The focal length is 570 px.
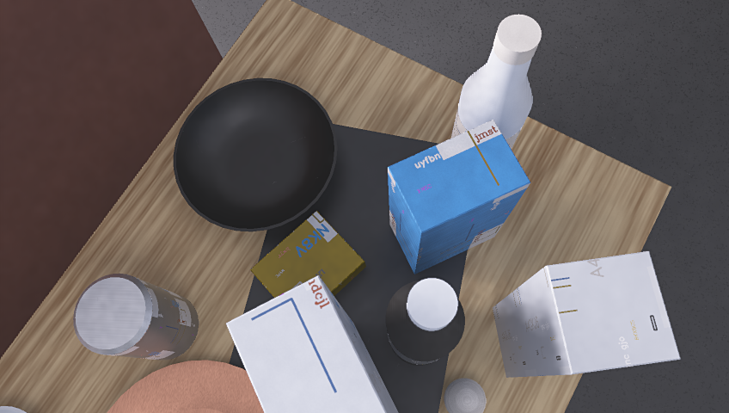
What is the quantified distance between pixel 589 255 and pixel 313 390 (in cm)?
38.2

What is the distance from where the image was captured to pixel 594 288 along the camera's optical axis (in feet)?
1.164

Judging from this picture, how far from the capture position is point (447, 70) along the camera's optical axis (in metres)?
1.579

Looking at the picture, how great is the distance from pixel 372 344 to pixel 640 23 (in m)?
1.438

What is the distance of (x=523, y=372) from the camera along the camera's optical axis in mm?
469

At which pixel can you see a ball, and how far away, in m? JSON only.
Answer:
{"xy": [464, 397], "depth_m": 0.506}

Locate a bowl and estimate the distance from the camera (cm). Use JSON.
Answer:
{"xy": [254, 154], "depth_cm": 62.3}

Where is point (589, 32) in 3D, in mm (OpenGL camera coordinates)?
(631, 488, -1591)

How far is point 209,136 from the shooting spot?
621mm

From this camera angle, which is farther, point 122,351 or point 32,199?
point 32,199

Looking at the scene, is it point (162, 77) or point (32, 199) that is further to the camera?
point (162, 77)

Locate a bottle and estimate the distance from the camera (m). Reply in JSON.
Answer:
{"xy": [428, 315], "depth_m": 0.338}

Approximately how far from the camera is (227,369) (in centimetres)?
54.5

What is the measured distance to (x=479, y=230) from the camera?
51.1 cm

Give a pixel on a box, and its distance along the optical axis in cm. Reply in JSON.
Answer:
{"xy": [309, 259], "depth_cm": 56.0}

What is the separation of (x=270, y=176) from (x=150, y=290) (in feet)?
0.621

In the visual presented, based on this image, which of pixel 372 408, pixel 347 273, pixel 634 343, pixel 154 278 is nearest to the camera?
pixel 372 408

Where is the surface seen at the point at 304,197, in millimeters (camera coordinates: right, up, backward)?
(-62, 9, -591)

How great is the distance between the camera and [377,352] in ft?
1.829

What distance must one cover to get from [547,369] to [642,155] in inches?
49.58

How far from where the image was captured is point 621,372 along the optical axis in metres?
1.321
